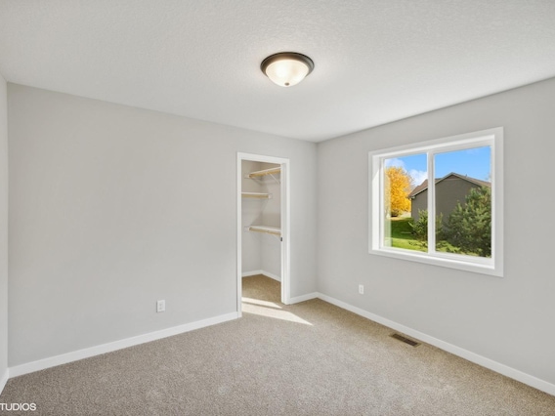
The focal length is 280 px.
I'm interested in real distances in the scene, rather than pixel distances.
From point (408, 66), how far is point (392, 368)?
8.16 ft

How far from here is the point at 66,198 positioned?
2477 mm

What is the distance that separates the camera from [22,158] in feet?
7.51

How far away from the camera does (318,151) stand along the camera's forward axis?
4.44m

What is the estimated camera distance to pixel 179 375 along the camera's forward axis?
2.34 metres

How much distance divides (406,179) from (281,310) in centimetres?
236

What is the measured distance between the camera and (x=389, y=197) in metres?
3.72

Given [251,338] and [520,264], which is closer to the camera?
[520,264]

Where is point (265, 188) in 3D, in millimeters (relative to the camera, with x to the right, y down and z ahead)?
(-263, -392, 5803)

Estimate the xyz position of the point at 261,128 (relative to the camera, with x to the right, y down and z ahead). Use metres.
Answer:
(-0.22, -1.04, 3.65)

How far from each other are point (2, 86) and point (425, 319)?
14.5 feet

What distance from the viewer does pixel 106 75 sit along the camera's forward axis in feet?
7.07

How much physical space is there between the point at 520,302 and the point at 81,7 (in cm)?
368

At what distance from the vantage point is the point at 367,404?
2.06 metres

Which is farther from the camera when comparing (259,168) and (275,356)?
(259,168)

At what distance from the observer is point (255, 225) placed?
19.1ft

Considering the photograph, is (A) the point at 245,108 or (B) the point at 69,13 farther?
(A) the point at 245,108

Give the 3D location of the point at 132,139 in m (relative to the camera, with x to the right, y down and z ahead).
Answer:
(-1.49, -0.70, 2.82)

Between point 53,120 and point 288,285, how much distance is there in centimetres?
334

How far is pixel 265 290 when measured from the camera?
15.5 ft

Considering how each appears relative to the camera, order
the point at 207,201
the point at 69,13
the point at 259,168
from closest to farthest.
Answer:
the point at 69,13 < the point at 207,201 < the point at 259,168

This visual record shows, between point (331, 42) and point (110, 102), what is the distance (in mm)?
2184

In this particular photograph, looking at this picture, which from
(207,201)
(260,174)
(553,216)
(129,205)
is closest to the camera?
(553,216)
